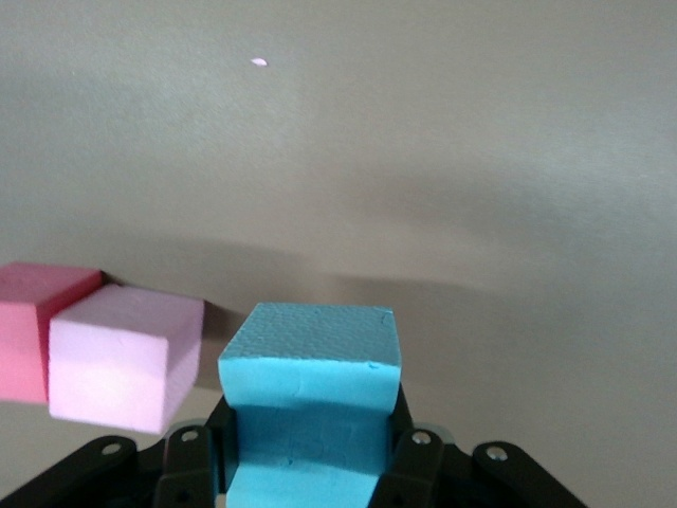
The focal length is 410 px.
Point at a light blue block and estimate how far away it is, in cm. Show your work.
Location: (309, 373)
Edge pixels: (231, 406), (394, 404)
Span in the image = sqrt((394 - 231)^2 + (406 - 404)^2) = 163 px
True span ≈ 5.3 cm
Depth = focal length * true span / span in the image = 410 * 5.3 / 163 = 13.3 cm
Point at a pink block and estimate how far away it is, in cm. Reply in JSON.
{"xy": [125, 344], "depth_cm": 21.7}
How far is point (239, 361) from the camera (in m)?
0.125
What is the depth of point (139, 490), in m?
0.104
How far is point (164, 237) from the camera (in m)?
0.260
